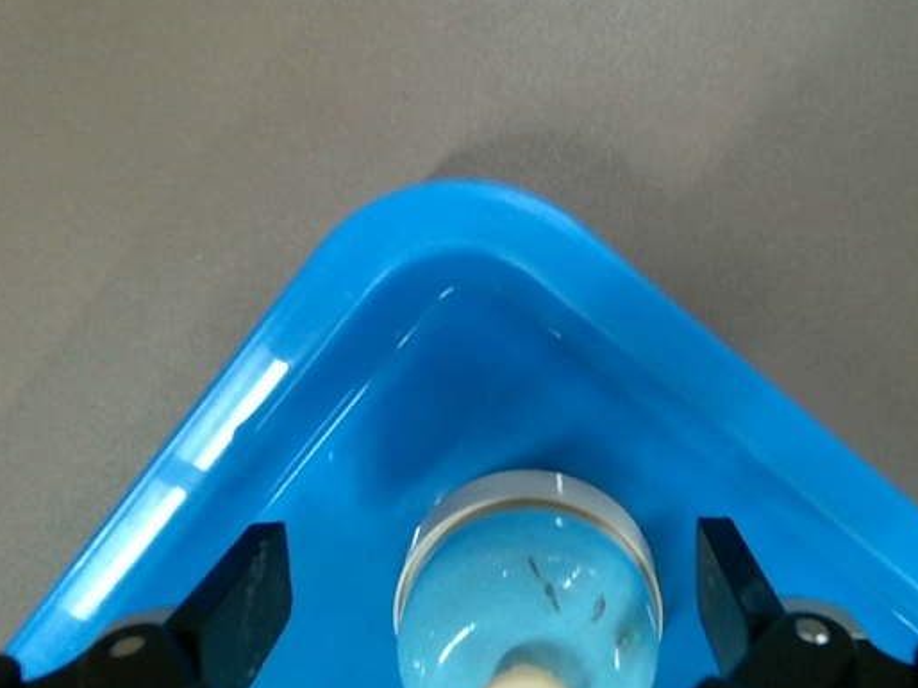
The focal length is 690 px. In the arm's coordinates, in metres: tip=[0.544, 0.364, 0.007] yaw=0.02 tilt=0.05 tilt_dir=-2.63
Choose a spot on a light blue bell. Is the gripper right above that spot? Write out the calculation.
Light blue bell: at (529, 579)
Spot straight below the gripper: (492, 531)
Offset right in the image ≈ 0.010 m
Offset up in the image ≈ 0.002 m
Image right, in the arm's axes = (cos(yaw), sin(yaw)) = (cos(0.02), sin(0.02)) = (1.000, 0.020)
Image up, in the arm's axes = (-sin(yaw), cos(yaw)) = (-0.020, 1.000)
Move = offset right × image right + offset up × image up = 0.010 × (1.000, 0.020) + 0.002 × (-0.020, 1.000) = (0.010, 0.002) m
Goal = tip + move = (0.544, 0.364) + (0.010, 0.002) = (0.554, 0.366) m
Distance to move = √(0.010² + 0.002²) = 0.010 m
Lined up (within 0.02 m)? 0.010 < 0.02, so yes
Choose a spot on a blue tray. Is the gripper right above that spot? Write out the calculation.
Blue tray: at (497, 215)
Spot straight below the gripper: (492, 531)
Offset right in the image ≈ 0.004 m
Offset up in the image ≈ 0.075 m
Image right, in the arm's axes = (cos(yaw), sin(yaw)) = (cos(0.02), sin(0.02)) = (1.000, 0.020)
Image up, in the arm's axes = (-sin(yaw), cos(yaw)) = (-0.020, 1.000)
Move = offset right × image right + offset up × image up = 0.004 × (1.000, 0.020) + 0.075 × (-0.020, 1.000) = (0.003, 0.075) m
Goal = tip + move = (0.544, 0.364) + (0.003, 0.075) = (0.547, 0.439) m
Distance to move = √(0.003² + 0.075²) = 0.075 m
Lined up (within 0.02 m)? 0.075 ≥ 0.02, so no
